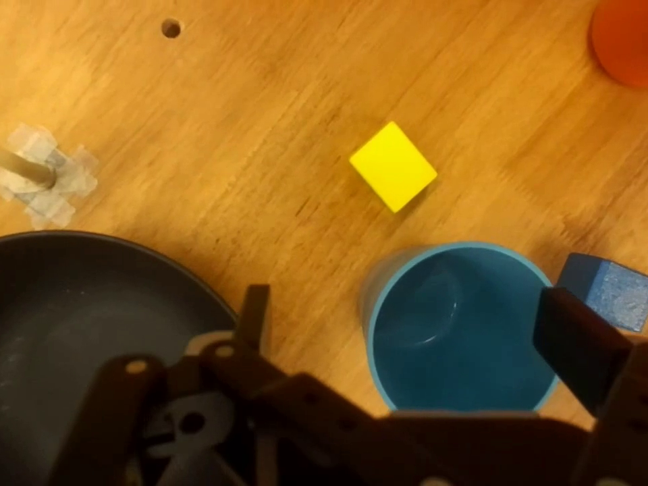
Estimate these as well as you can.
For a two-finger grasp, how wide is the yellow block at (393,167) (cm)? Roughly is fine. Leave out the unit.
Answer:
4
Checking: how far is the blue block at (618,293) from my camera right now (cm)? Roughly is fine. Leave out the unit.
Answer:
25
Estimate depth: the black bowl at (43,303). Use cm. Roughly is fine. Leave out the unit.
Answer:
25
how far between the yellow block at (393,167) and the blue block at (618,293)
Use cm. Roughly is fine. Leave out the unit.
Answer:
13
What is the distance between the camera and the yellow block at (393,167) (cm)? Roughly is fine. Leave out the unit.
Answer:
24
